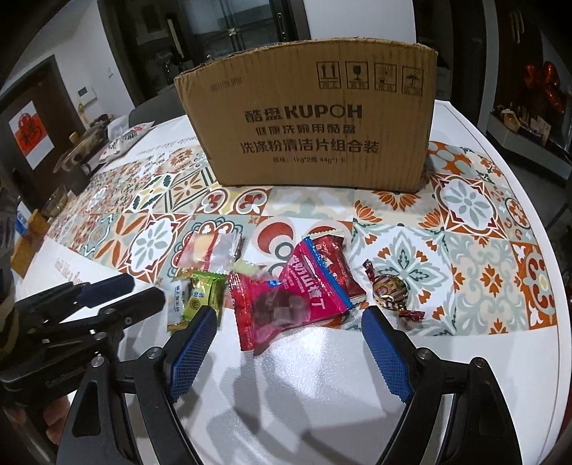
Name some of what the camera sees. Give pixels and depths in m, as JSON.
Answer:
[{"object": "pink packet", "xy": [286, 304], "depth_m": 0.138}, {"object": "twist-wrapped candy", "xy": [390, 292], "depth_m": 0.133}, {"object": "tile-patterned tablecloth", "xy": [476, 229], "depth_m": 0.162}]

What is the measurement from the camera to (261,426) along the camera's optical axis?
110 mm

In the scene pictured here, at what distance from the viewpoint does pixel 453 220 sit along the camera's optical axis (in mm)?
174

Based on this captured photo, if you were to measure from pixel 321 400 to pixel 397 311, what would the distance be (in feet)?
0.25

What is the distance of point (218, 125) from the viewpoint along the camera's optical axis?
0.18 m

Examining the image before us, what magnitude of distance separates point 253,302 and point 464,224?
0.21m

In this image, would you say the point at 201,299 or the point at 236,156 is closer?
the point at 201,299

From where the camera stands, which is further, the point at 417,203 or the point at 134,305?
the point at 417,203

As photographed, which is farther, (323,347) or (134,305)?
(323,347)

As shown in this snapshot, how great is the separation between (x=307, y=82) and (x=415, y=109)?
88mm

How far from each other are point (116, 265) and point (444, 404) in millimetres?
368

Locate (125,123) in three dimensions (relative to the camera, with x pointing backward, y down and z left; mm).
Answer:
(-564, -464, 622)

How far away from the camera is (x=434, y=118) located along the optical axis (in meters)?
0.32

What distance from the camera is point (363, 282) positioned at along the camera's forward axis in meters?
0.16

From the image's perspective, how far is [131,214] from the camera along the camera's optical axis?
28.7 centimetres

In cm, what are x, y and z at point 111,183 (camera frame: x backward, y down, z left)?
(-41.2, -16.1, 45.8)

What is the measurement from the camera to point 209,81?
0.470 feet

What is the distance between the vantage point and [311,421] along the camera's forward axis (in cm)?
10.8
